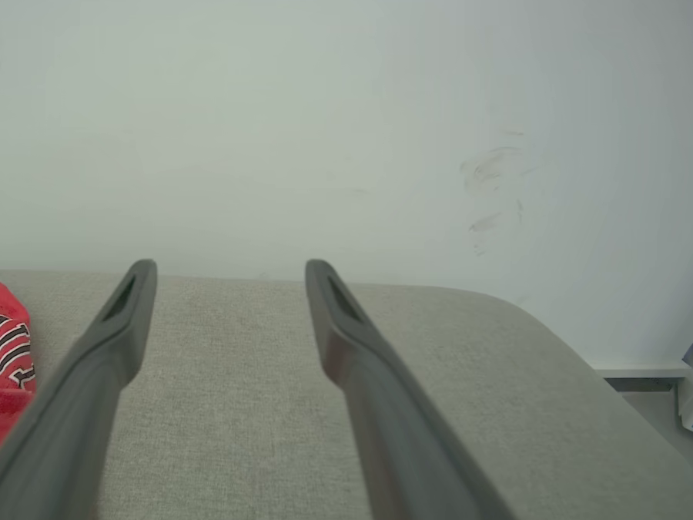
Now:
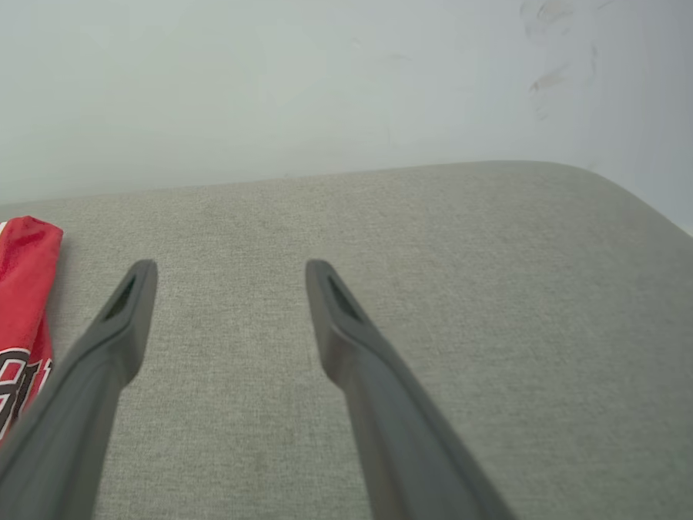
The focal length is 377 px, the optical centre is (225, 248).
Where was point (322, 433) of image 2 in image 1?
[279, 513]
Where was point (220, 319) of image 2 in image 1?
[198, 403]
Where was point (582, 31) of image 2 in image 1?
[509, 190]
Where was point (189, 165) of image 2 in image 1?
[175, 254]
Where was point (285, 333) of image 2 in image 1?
[253, 421]
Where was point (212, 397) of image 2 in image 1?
[186, 473]
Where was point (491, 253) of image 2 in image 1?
[428, 367]
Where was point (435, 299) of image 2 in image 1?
hidden
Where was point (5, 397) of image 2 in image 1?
hidden
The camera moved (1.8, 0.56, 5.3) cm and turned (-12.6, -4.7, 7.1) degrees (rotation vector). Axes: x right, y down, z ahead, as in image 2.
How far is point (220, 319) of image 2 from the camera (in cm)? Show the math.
Match in image 1: (198, 403)
Lens distortion: small
With the camera's turn undone = (198, 403) rotated by (12.6, 4.7, -7.1) degrees = (243, 313)
Disparity in x = 243 - 220 = 23 px
Pixels from centre = 243 - 225 = 18 px
Depth = (focal length * move right - pixels from centre * move ahead) / disparity = (377 * 1.8 - 18 * 5.3) / 23 = (678.6 - 95.4) / 23 = 583.2 / 23 = 25.4 cm
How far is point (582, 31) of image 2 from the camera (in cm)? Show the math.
Match in image 1: (509, 190)
Lens distortion: too large to triangulate
Depth by eye ≈ 43.9 cm
